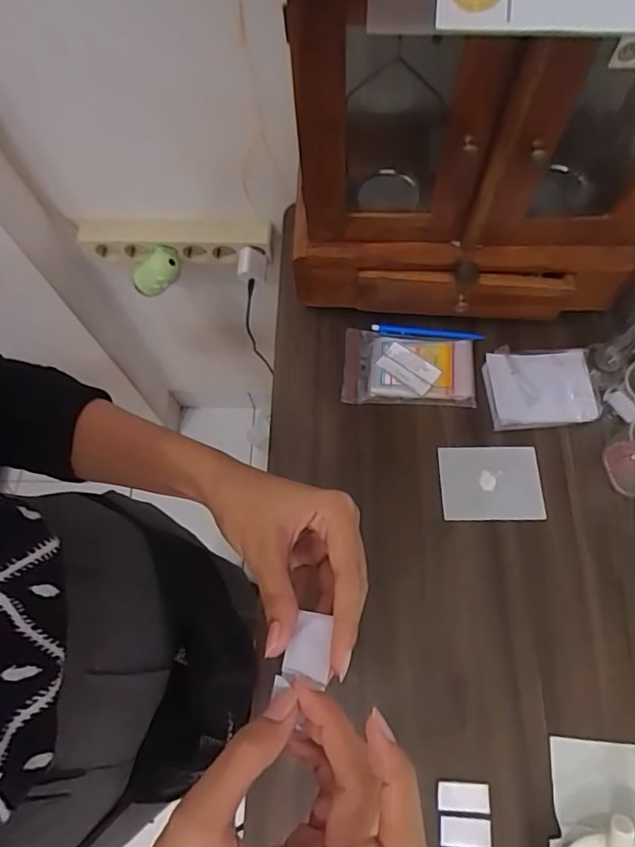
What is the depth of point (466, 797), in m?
0.49
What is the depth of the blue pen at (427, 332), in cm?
67.6
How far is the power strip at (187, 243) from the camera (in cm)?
82.7
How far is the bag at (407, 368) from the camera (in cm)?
65.2
